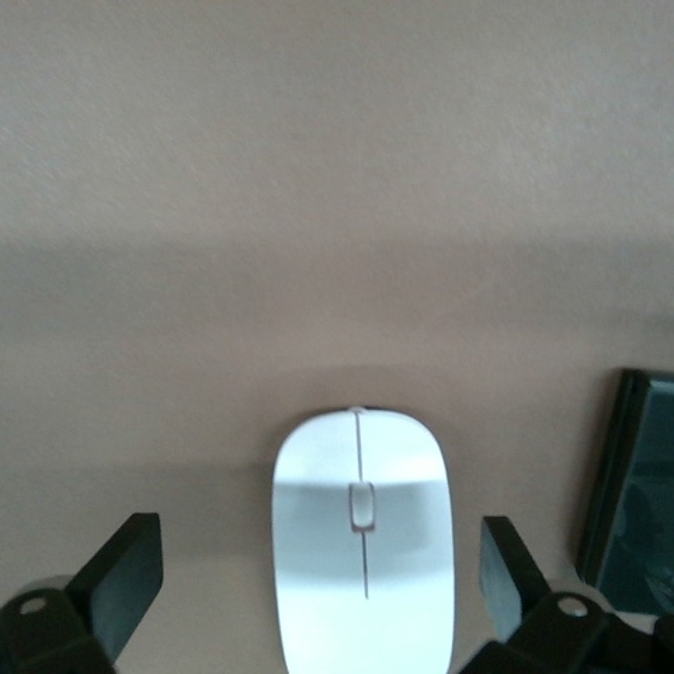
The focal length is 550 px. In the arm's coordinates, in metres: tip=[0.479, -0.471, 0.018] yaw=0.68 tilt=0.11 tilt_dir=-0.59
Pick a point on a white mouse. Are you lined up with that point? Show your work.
White mouse: at (364, 562)
Going straight down, the gripper lands at: (321, 542)
Gap right in the picture ≈ 0.013 m
Gap up in the picture ≈ -0.006 m
Picture right, in the arm's axes = (cos(yaw), sin(yaw)) = (cos(0.68), sin(0.68)) = (0.778, 0.629)
Picture up, in the arm's axes = (-sin(yaw), cos(yaw)) = (-0.629, 0.778)
Move = gap right * picture right + gap up * picture up = 0.013 * (0.778, 0.629) + (-0.006) * (-0.629, 0.778) = (0.014, 0.004) m
Target = tip + move = (0.479, -0.471) + (0.014, 0.004) = (0.493, -0.467) m
Length of the move = sqrt(0.014^2 + 0.004^2) = 0.015 m
Lined up (within 0.02 m)? 0.015 < 0.02, so yes
